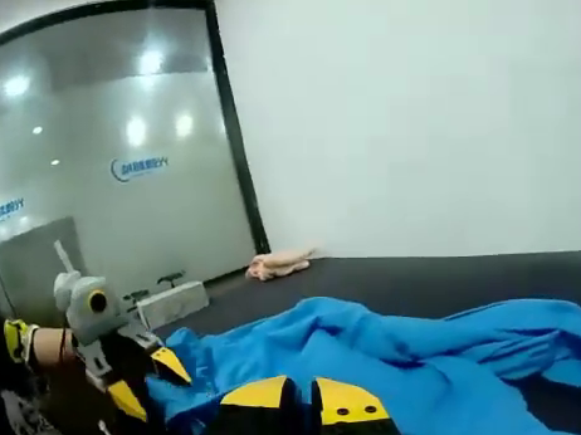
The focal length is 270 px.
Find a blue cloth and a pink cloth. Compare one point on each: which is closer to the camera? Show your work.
Blue cloth: at (434, 370), depth ≈ 19.0 cm
Pink cloth: at (272, 265), depth ≈ 78.1 cm
Depths: 19.0 < 78.1
Answer: blue cloth
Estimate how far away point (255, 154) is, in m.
1.041
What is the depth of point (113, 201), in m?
0.804
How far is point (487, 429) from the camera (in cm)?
11.3
